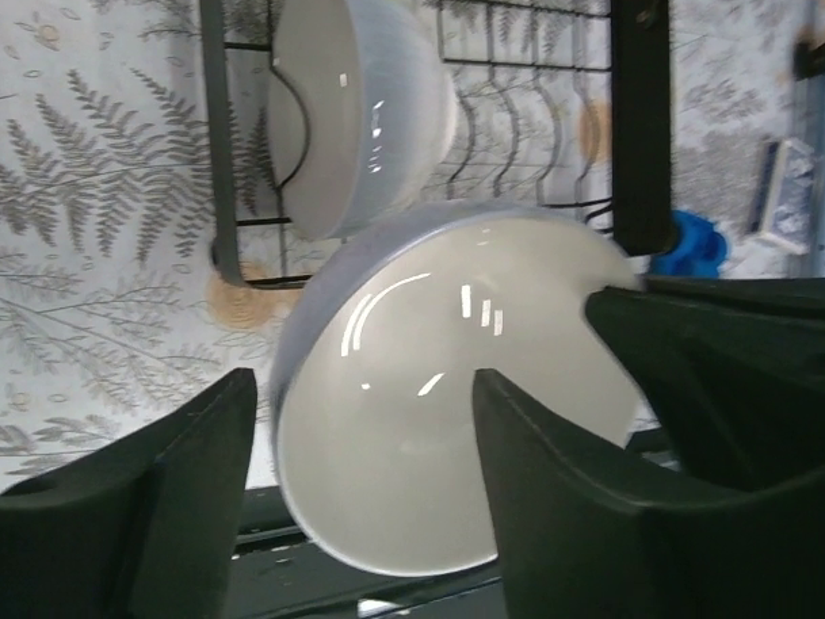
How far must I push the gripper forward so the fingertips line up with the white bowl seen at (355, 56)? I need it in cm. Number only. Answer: 12.9
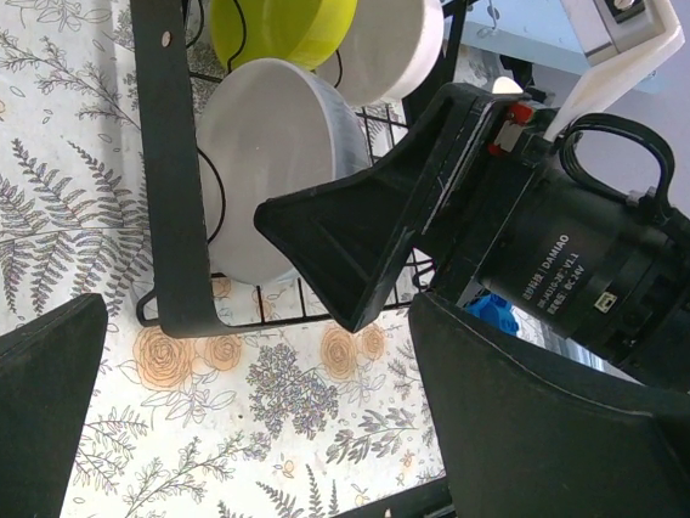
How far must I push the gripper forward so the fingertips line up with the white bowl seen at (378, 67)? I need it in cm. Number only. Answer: 26.4
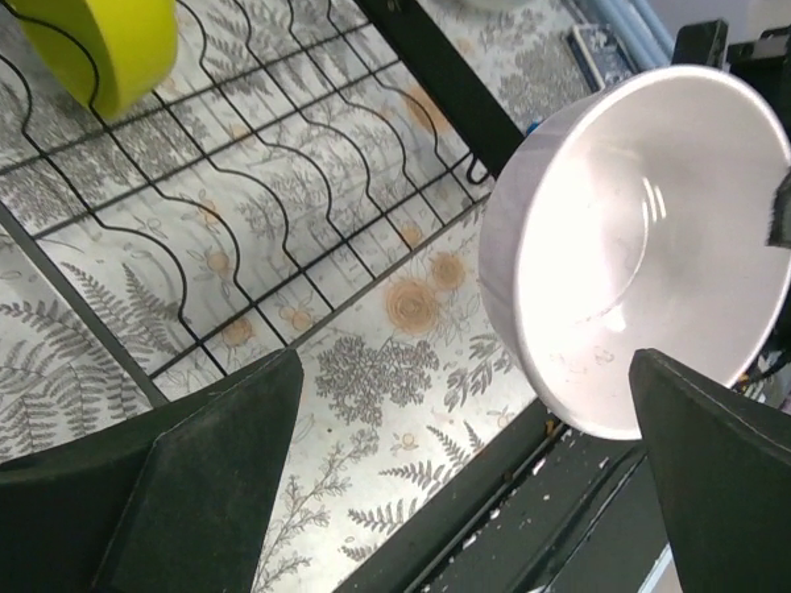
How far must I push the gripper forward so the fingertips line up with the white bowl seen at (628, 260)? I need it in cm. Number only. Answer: 6.0
